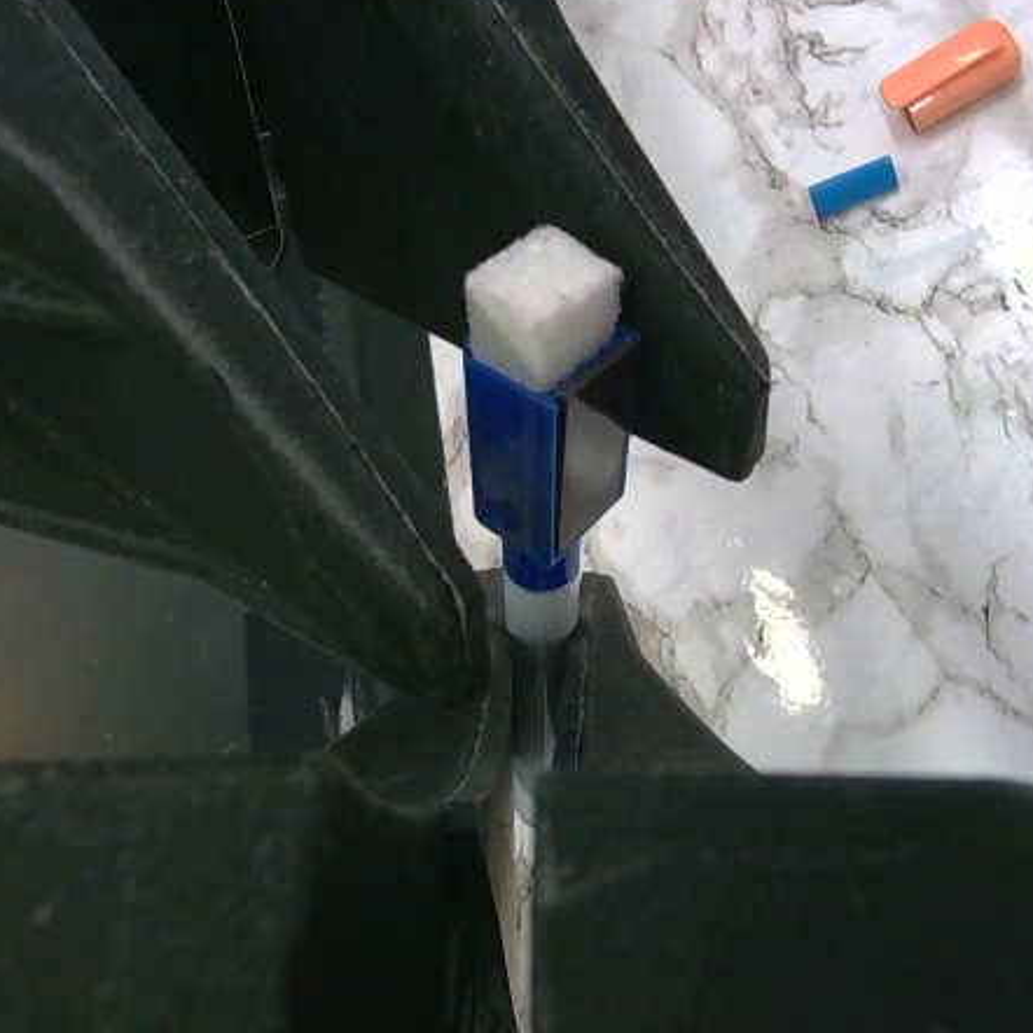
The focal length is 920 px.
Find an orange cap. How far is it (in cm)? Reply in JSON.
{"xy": [975, 61], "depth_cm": 30.9}
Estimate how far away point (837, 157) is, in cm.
34.5
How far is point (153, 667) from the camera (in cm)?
45.7
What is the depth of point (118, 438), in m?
0.08
